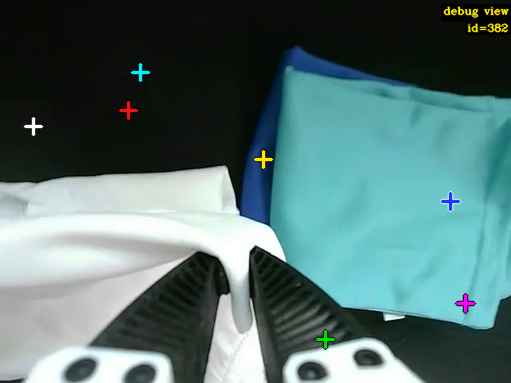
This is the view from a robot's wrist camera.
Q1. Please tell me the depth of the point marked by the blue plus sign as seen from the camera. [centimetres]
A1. around 23.4 cm

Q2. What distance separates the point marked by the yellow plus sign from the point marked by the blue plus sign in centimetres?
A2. around 12.4 cm

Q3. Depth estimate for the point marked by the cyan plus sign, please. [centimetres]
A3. around 25.3 cm

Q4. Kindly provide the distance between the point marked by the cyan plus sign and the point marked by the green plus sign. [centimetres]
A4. around 22.9 cm

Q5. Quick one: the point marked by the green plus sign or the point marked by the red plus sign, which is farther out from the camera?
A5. the point marked by the red plus sign

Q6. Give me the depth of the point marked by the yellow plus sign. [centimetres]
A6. around 23.7 cm

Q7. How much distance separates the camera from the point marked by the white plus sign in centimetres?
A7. around 24.3 cm

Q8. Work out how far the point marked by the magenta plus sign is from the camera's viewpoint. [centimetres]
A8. around 23.3 cm

